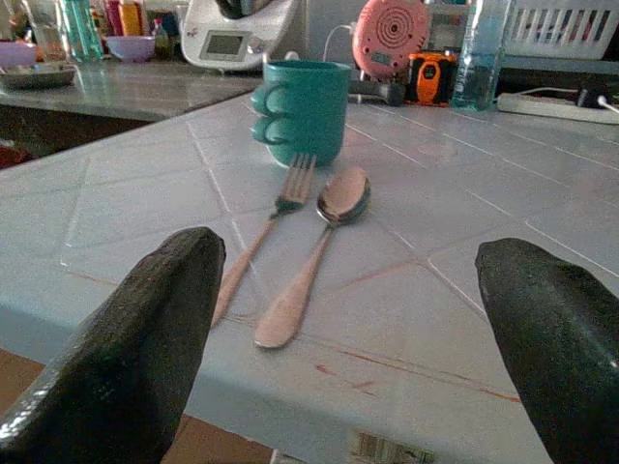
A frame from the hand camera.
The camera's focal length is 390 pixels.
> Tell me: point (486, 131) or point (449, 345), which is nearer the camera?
Point (449, 345) is closest.
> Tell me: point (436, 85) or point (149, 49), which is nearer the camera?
Point (436, 85) is closest.
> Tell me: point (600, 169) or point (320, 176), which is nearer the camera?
Point (320, 176) is closest.
